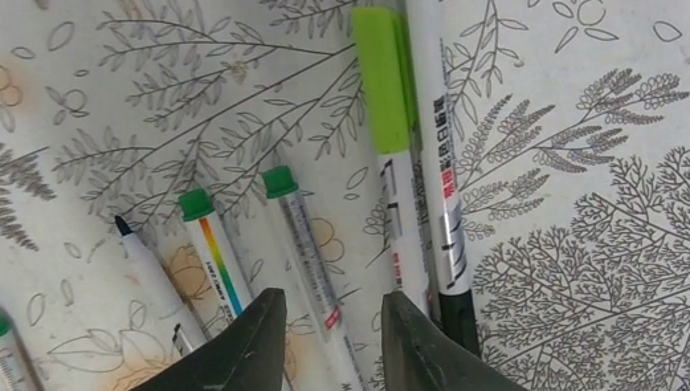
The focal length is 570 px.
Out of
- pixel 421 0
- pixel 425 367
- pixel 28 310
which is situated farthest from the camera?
pixel 28 310

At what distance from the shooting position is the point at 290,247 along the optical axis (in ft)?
0.61

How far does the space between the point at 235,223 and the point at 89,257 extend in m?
0.05

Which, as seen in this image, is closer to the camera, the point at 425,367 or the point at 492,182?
the point at 425,367

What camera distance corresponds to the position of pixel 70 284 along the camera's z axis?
0.19 m

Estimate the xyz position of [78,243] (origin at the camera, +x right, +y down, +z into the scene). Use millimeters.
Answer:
(-87, 16, 185)

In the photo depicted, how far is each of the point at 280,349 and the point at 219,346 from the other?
0.03m

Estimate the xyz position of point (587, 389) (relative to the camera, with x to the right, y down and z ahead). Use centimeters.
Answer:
(8.7, 6.9, 20.1)

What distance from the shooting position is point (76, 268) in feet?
0.61

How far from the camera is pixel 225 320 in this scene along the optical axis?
0.19 meters

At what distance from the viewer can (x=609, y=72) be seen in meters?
0.18

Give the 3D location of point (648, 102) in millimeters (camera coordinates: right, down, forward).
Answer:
(94, -28, 180)

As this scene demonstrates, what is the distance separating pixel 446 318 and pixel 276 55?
0.325 ft

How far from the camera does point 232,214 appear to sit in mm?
185

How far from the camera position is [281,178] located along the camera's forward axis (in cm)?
17.9

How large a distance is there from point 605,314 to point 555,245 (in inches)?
1.26

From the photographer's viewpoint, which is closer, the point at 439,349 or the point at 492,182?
the point at 439,349

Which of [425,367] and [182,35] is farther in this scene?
[182,35]

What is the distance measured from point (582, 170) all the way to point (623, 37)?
4.1 centimetres

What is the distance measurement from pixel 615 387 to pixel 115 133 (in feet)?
0.63

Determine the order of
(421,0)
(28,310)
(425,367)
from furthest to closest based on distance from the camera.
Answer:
(28,310), (421,0), (425,367)

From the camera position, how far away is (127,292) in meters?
0.19

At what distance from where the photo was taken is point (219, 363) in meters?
0.09
